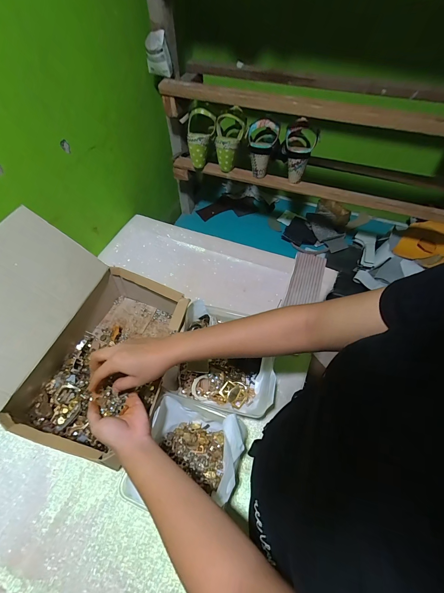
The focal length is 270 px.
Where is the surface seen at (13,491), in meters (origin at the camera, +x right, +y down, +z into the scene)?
(-0.354, 0.330, 0.460)

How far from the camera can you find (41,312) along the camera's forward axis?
1.653 feet

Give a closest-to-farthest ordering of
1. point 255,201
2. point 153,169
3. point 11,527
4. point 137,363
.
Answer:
point 137,363, point 11,527, point 153,169, point 255,201

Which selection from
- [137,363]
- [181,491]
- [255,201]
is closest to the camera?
[181,491]

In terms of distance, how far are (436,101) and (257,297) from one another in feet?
2.07

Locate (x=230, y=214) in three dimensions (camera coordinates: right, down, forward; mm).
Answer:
(35, -325, 1070)

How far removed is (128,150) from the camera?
81.4 centimetres

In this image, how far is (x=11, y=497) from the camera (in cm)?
45.4

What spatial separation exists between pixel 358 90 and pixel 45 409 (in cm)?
99.7

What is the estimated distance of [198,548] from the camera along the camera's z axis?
270mm

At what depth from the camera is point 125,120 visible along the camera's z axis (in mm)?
759

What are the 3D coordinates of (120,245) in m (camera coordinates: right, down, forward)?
(-0.287, -0.143, 0.765)

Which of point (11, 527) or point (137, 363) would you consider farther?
point (11, 527)

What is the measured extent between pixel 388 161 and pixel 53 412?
1.13 m

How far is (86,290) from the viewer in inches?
21.80

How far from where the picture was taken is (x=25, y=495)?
0.46m

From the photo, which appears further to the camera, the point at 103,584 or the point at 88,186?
the point at 88,186

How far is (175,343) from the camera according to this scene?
38.4 cm

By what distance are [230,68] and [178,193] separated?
1.370 ft

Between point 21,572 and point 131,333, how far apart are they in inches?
15.80

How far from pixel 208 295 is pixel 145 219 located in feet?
1.09

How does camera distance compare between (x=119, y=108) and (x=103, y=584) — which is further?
(x=119, y=108)

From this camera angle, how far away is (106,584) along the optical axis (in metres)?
0.40
